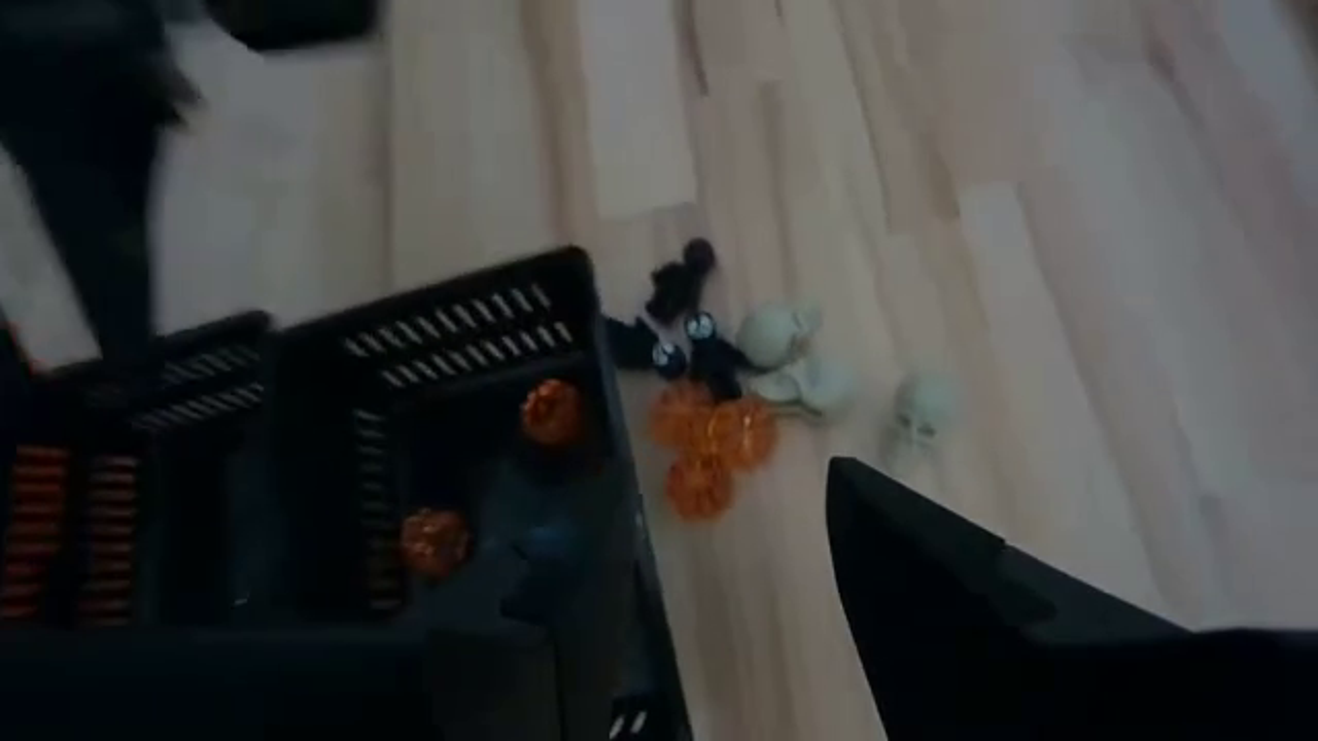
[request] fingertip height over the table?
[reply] 5 in.
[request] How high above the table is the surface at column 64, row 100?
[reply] 6 in.
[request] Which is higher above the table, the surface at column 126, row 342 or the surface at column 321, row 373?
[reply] The surface at column 126, row 342.
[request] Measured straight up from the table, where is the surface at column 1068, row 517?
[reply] 0 in.
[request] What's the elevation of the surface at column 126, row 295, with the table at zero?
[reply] 5 in.
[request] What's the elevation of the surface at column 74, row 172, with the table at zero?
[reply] 5 in.
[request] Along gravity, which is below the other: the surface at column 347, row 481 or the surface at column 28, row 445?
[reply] The surface at column 347, row 481.
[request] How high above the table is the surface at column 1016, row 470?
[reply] 0 in.
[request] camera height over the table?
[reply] 9 in.
